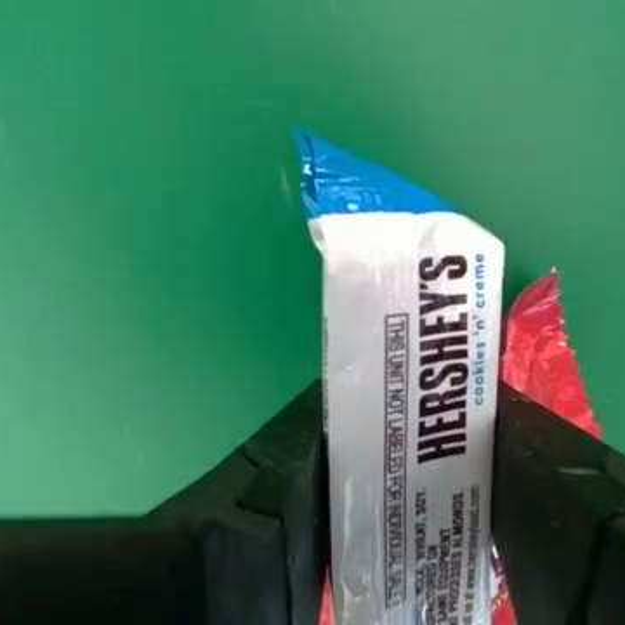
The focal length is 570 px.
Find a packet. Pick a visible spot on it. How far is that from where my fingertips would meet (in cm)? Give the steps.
Where the fingertips would meet: at (407, 406), depth ~ 10.9 cm
Packet: at (412, 257), depth ~ 7.6 cm
Ahead = object depth - fingertip depth = 7.6 - 10.9 = -3.3 cm
Right of the fingertips ~ -0.3 cm
Down from the fingertips ~ -2.6 cm
Straight-line distance = sqrt(ahead**2 + right**2 + down**2) = sqrt((-3.3)**2 + (-0.3)**2 + (-2.6)**2) = 4.2 cm
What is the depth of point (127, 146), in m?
0.113
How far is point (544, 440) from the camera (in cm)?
7.9
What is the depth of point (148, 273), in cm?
12.0
